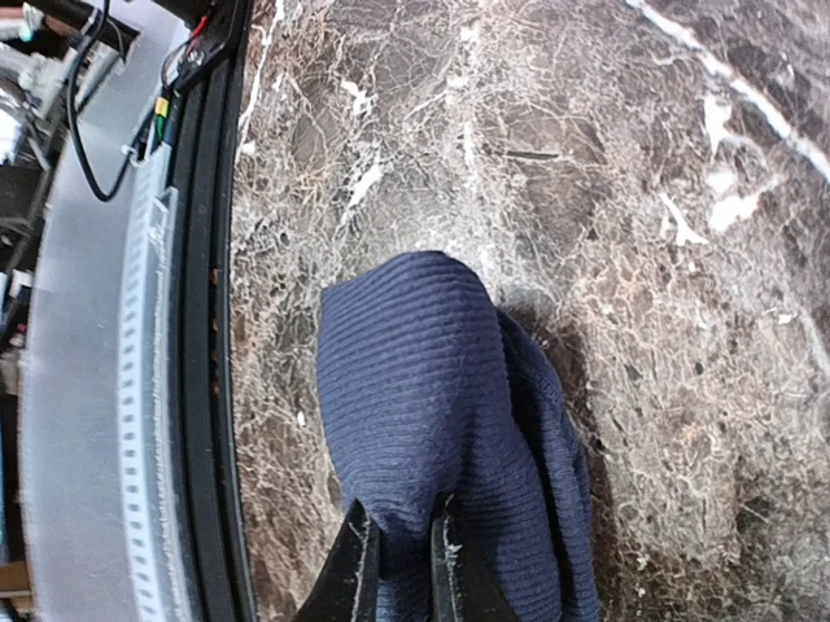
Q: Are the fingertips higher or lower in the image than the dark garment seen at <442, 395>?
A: Lower.
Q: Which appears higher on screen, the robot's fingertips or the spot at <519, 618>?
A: The robot's fingertips.
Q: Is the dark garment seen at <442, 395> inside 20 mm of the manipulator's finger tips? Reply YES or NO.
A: NO.
